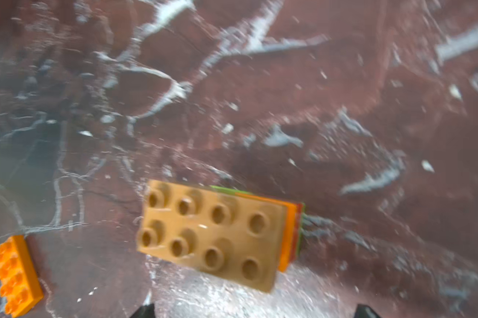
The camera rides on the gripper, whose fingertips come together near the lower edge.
sideways move needed to align with the orange brick at pixel (15, 273)?
a: left by 223 mm
b: right by 223 mm
a
Is the orange brick at pixel (15, 273) beyond where the jaws end up after a 77 mm advance along their pointing direction?
a: Yes
b: No
a
